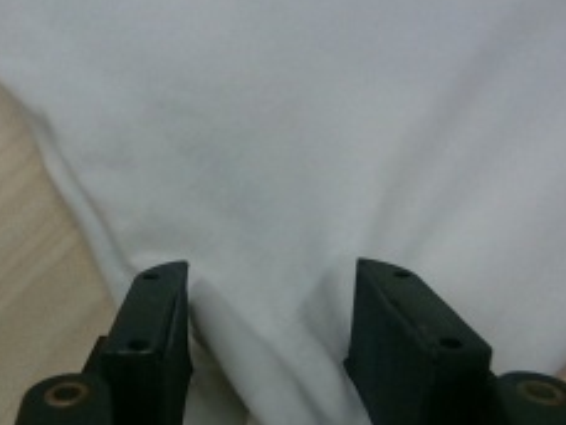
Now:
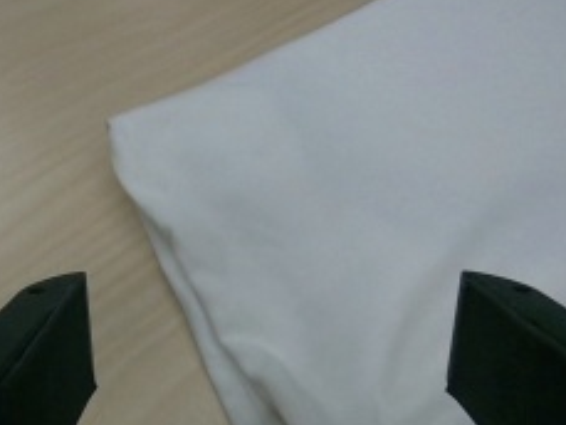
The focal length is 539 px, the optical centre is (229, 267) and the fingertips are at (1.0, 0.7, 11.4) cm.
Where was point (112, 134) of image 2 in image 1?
out of view
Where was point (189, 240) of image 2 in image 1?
[72, 127]
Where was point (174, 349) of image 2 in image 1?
[71, 278]
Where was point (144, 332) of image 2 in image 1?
[32, 258]
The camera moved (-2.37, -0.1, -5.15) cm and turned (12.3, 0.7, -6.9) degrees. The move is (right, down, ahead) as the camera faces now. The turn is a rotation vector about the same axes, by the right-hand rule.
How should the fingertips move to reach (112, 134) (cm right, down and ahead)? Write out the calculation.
Match in image 1: out of view, so can't triangulate
Depth by eye ≈ 22.0 cm
Right of the camera = (x - centre x) * depth / focal length = (112 - 229) * 22.0 / 539 = -4.8 cm
Down from the camera = (y - centre y) * depth / focal length = (134 - 267) * 22.0 / 539 = -5.4 cm
From the fingertips = (right, down, depth) - fingertips = (-4.8, -5.4, 22.0) - (1.0, 0.7, 11.4) = (-5.8, -6.1, 10.6) cm
Between the fingers? no
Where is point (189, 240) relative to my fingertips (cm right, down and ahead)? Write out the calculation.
Match in image 1: (72, 127)
Lens distortion: small
Without the rotation = (72, 127) rotated by (-12.3, -0.7, 6.9) degrees = (81, 228)
Shift in x = 81 - 189 = -108 px
Pixels from centre = 81 - 229 = -148 px
Depth = (focal length * move right - pixels from centre * move ahead) / shift = (539 * (-2.37) - (-148) * (-5.15)) / (-108) = (-1277.43 - 762.2) / (-108) = -2039.63 / (-108) = 18.9 cm
Right of the camera = (x - centre x) * depth / focal length = (189 - 229) * 18.9 / 539 = -1.4 cm
Down from the camera = (y - centre y) * depth / focal length = (240 - 267) * 18.9 / 539 = -0.9 cm
From the fingertips = (right, down, depth) - fingertips = (-1.4, -0.9, 18.9) - (1.0, 0.7, 11.4) = (-2.4, -1.6, 7.5) cm
Between the fingers? no
